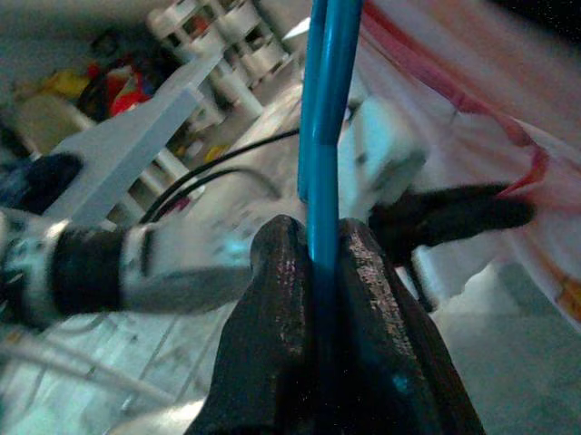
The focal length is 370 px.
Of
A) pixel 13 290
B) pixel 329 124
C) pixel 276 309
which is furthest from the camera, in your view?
pixel 13 290

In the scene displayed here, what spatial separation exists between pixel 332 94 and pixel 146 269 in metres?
0.20

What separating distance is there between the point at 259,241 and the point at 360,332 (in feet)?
0.12

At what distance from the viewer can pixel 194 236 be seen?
250 mm

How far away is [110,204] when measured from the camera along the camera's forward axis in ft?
2.07

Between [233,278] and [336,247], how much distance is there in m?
0.18

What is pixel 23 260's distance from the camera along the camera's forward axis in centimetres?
22.8

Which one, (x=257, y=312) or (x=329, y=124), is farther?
(x=329, y=124)

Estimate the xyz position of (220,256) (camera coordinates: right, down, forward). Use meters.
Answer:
(-0.047, 0.028, 0.243)

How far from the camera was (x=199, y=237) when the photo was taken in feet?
0.82

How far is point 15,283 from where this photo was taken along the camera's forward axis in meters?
0.23

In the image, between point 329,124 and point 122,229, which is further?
point 122,229

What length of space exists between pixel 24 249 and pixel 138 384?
3.231ft

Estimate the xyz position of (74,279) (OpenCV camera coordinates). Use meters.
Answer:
(-0.139, 0.042, 0.233)

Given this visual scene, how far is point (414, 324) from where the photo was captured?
0.203ft

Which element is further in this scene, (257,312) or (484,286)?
(484,286)

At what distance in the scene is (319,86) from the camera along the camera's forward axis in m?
0.08

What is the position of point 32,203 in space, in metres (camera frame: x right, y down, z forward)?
(-0.495, -0.022, 0.695)

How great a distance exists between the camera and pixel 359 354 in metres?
0.06

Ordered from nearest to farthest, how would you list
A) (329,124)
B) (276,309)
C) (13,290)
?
(276,309) → (329,124) → (13,290)

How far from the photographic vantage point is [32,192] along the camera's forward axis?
697 mm

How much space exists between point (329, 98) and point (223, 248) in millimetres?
178
